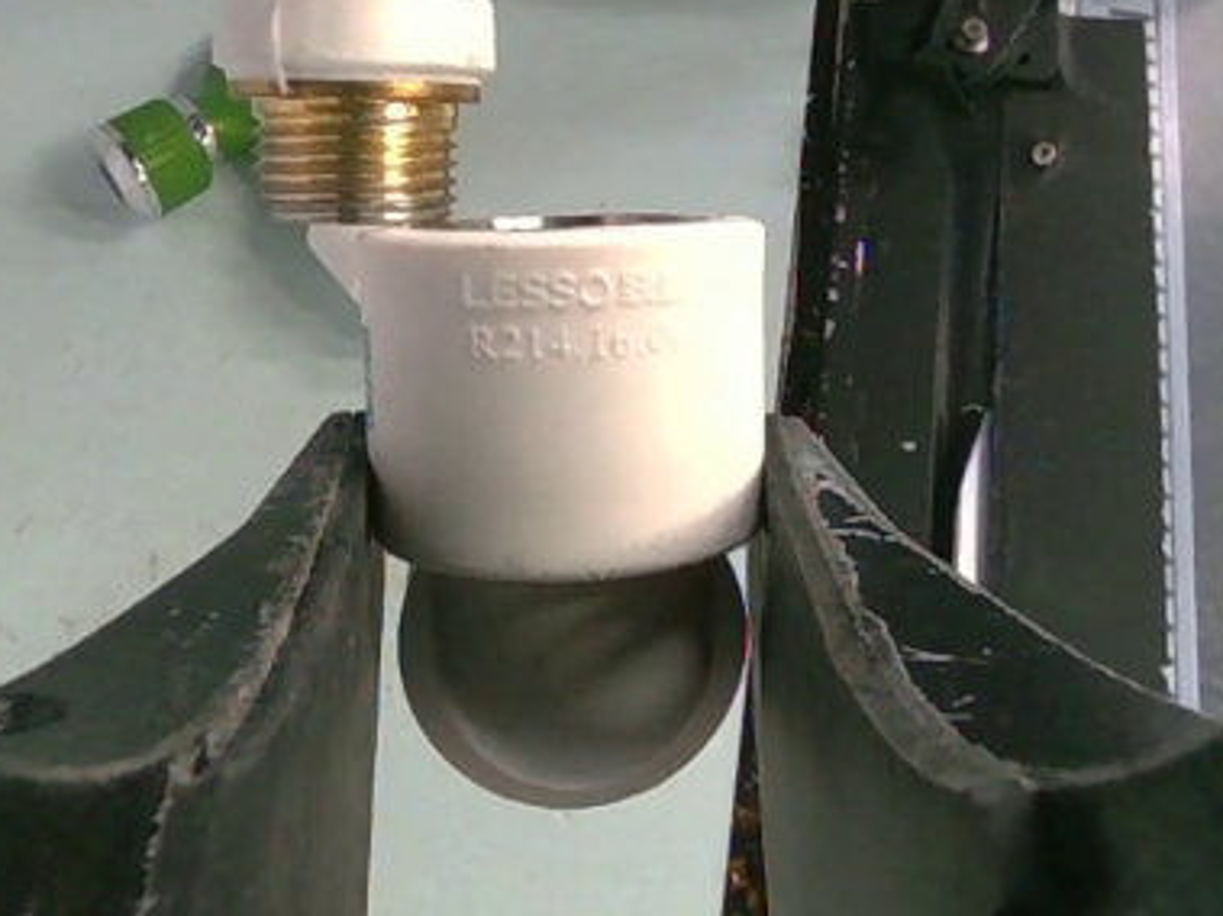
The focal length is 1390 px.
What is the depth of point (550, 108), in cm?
53.5
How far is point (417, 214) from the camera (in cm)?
13.0
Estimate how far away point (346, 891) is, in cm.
9.7
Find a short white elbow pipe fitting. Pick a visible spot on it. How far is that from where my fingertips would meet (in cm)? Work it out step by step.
Where the fingertips would meet: pixel (587, 440), depth ≈ 14.9 cm
Short white elbow pipe fitting: pixel (566, 385), depth ≈ 11.3 cm
Ahead = object depth − fingertip depth = 11.3 − 14.9 = -3.6 cm
Right of the fingertips ≈ -0.1 cm
Down from the fingertips ≈ -0.9 cm
Distance = √(ahead² + right² + down²) = √((-3.6)² + (-0.1)² + (-0.9)²) = 3.7 cm
